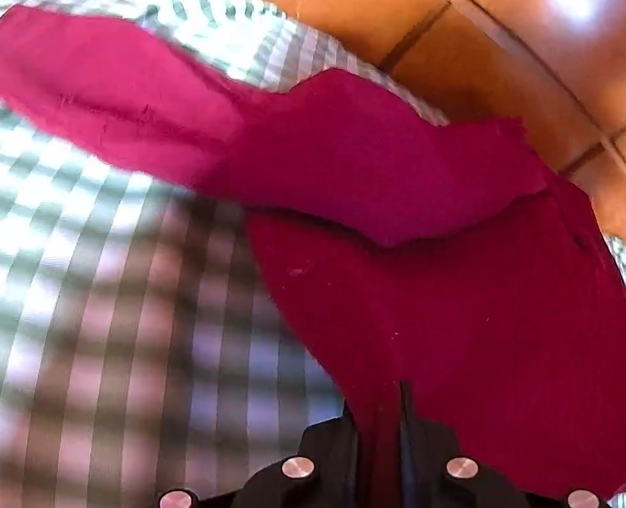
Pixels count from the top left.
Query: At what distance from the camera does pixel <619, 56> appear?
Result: about 33.9 centimeters
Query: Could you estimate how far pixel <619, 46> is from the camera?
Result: about 32.9 centimeters
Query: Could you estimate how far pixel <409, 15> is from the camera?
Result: about 39.3 centimeters
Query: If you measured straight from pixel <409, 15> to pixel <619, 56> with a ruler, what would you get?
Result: about 27.4 centimeters
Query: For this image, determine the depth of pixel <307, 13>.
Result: about 40.7 centimeters
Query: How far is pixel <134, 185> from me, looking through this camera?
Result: about 17.4 centimeters
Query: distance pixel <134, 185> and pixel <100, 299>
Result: about 6.2 centimeters
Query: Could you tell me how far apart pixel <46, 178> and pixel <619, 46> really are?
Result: about 57.3 centimeters
